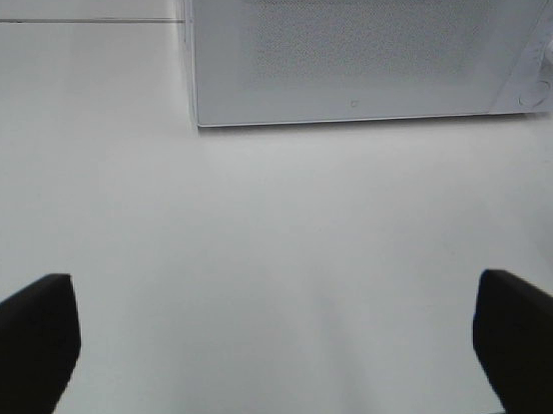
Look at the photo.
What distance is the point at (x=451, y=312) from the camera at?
41.1 cm.
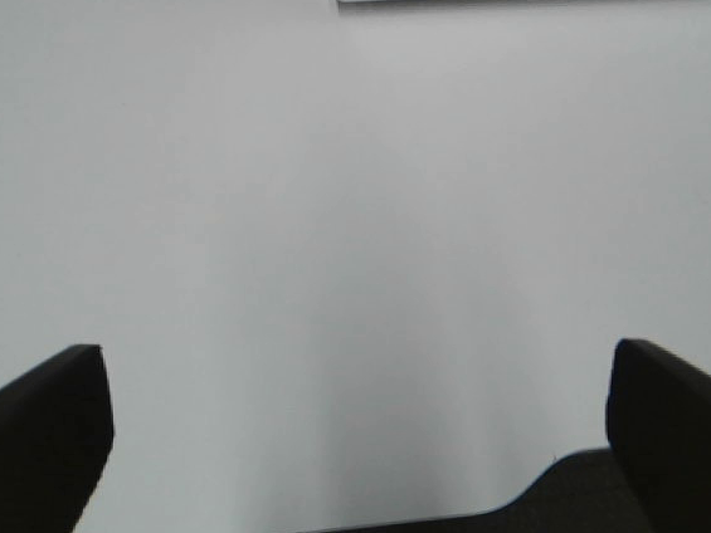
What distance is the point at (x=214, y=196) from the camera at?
38.4 cm.
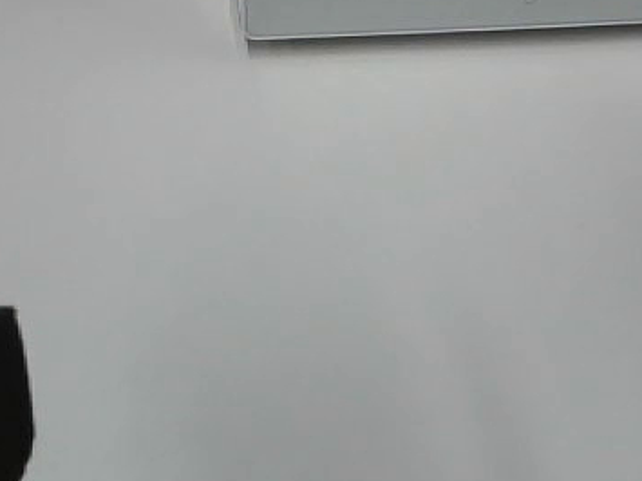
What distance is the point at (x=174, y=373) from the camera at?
40.3 cm.
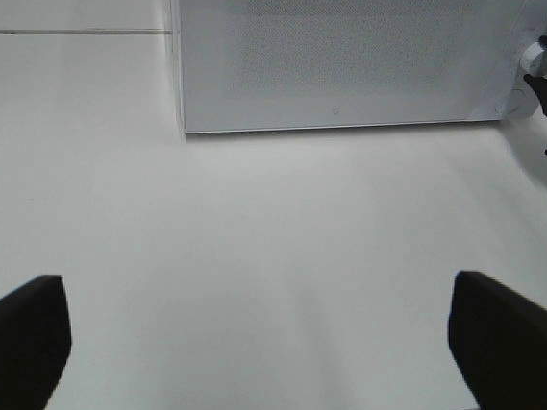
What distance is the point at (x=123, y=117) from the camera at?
53.3 cm.
